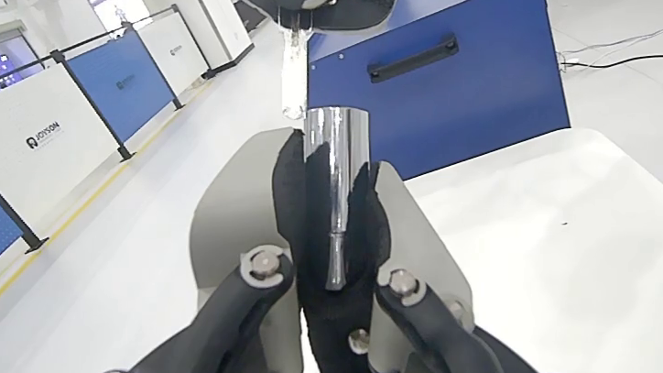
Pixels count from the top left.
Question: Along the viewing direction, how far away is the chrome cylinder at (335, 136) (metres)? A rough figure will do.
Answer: 0.12m

